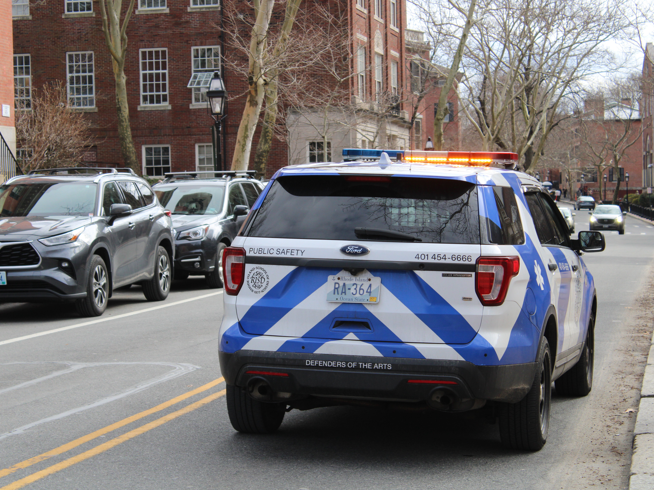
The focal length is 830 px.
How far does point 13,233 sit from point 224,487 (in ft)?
24.9

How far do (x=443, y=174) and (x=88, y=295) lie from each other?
7.89 m

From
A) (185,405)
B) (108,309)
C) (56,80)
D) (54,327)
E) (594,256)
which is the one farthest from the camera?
(56,80)

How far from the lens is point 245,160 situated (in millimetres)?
27491

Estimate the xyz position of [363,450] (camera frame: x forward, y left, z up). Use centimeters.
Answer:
(545, -24, -135)

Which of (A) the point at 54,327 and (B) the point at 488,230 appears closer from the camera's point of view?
(B) the point at 488,230

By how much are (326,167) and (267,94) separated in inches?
942

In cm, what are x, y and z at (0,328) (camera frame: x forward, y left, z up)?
(1109, 432, -110)

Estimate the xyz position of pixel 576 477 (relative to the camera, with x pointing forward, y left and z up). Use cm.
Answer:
(495, -149, -139)

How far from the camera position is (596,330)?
440 inches

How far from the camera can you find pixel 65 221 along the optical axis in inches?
460

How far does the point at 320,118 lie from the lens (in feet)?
127

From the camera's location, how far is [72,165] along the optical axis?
105 feet

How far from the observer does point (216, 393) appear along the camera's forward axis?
717cm

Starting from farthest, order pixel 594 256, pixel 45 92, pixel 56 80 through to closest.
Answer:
pixel 56 80, pixel 45 92, pixel 594 256

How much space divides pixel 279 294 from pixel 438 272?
3.19ft

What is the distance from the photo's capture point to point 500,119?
172ft

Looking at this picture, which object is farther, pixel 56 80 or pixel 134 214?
pixel 56 80

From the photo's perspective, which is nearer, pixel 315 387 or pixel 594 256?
pixel 315 387

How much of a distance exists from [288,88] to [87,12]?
12358 mm

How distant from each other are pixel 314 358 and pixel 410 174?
1.24m

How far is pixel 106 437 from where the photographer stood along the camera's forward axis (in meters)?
5.78

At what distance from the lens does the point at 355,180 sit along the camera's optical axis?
5.11 metres
